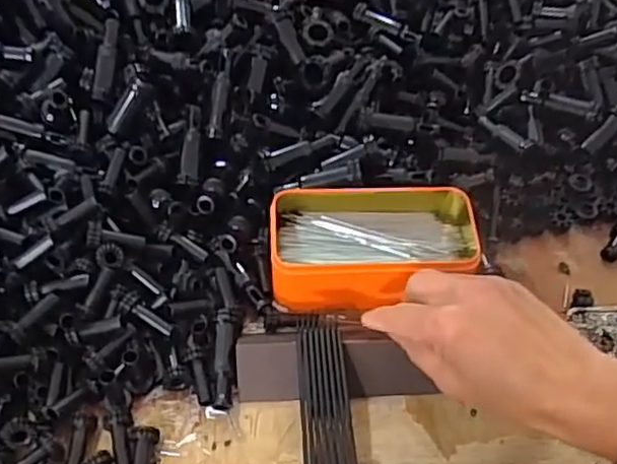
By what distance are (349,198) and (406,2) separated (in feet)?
0.80

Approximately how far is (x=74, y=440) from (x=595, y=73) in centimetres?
50.5

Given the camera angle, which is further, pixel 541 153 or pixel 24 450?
pixel 541 153

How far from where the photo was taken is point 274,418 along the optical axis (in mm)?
410

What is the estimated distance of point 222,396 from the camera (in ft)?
1.33

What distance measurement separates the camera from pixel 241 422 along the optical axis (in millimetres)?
407

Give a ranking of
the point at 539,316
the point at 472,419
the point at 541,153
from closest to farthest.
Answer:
1. the point at 539,316
2. the point at 472,419
3. the point at 541,153

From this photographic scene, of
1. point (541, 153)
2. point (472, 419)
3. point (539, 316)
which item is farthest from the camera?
point (541, 153)

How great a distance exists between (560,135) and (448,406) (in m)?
0.26

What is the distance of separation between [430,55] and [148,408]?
15.18 inches

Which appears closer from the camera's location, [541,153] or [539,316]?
[539,316]

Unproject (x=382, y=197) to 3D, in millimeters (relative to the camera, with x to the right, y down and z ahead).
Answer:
(55, -22, 489)

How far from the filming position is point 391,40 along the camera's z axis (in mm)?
602

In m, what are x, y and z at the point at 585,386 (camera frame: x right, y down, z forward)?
(0.148, 0.083, 0.333)

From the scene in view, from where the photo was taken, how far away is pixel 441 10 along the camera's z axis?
62.0cm

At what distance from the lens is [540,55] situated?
590 mm

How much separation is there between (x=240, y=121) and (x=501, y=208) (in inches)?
8.36

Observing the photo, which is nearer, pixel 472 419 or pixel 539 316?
pixel 539 316

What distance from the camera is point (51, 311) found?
16.33 inches

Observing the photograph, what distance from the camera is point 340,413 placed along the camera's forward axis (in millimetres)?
390

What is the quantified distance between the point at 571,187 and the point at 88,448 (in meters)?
0.41

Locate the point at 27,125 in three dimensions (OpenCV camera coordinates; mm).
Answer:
(-206, -74, 505)

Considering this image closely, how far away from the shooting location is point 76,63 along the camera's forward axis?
534 mm
